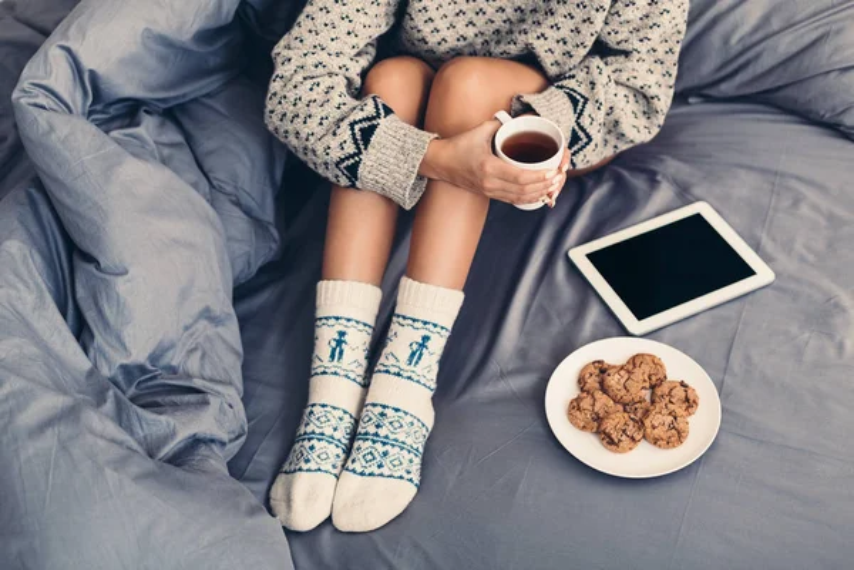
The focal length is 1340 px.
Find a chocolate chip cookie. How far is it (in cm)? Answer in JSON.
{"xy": [591, 409], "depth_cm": 190.1}
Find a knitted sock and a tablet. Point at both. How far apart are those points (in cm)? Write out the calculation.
Knitted sock: at (397, 411), depth ≈ 192.9 cm
Tablet: at (671, 268), depth ≈ 203.6 cm
Gap in the image plane ≈ 46.1 cm
Depth gap = 203.6 − 192.9 = 10.7 cm
Distance = √(gap in the image plane² + depth gap²) = √(46.1² + 10.7²) = 47.3 cm
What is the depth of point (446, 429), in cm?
196.3
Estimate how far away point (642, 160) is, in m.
2.21
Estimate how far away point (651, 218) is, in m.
2.12
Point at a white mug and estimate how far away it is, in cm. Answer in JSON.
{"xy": [530, 127], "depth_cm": 186.8}
